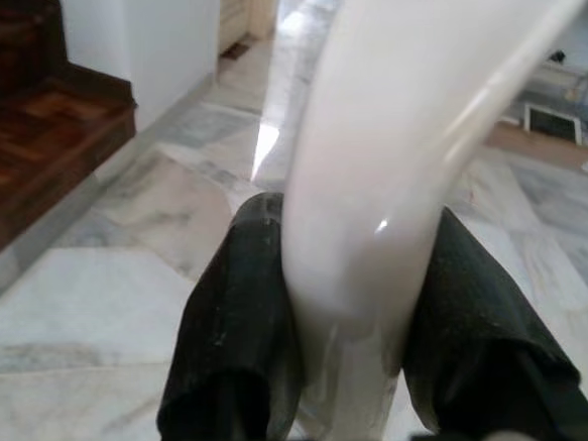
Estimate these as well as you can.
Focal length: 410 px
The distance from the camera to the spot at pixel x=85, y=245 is 97 cm.
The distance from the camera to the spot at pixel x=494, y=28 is 8 cm.
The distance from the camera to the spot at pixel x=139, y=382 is 78 cm.
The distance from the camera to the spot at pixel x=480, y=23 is 8 cm.
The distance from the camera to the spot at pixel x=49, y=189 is 90 cm.
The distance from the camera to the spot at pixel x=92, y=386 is 77 cm.
